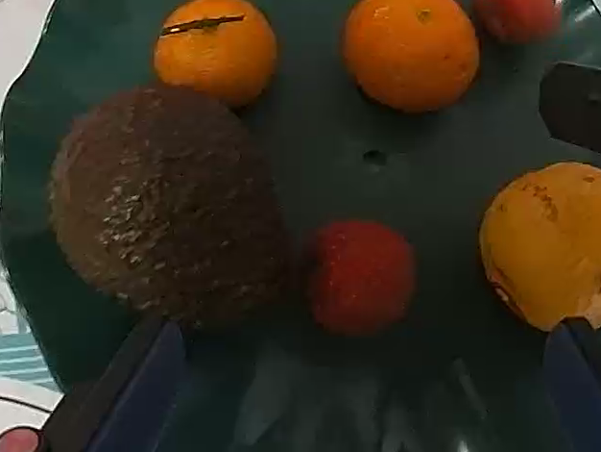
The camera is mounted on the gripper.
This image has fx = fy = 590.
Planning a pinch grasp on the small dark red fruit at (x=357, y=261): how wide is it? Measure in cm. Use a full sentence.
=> The real width of the small dark red fruit at (x=357, y=261) is roughly 3.1cm.
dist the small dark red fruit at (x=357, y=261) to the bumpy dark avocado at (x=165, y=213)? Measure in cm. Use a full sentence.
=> The segment joining the small dark red fruit at (x=357, y=261) and the bumpy dark avocado at (x=165, y=213) has a length of 5.6cm.
